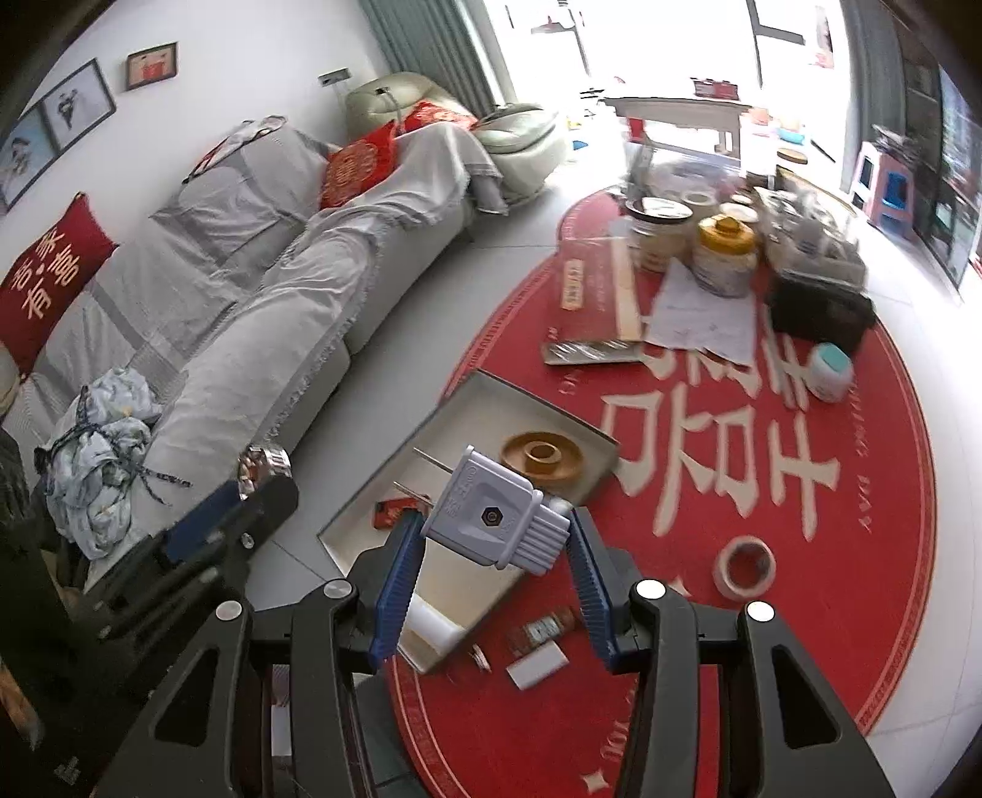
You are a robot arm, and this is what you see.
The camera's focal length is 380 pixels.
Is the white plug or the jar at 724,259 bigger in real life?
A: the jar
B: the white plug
A: the jar
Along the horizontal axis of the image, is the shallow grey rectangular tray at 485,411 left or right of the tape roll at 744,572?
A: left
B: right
A: left
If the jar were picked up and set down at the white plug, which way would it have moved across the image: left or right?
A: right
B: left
B: left
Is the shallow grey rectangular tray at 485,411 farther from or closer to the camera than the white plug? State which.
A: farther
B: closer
A: farther
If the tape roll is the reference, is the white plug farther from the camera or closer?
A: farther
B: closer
B: closer
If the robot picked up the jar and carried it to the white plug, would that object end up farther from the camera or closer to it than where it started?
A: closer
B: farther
A: closer
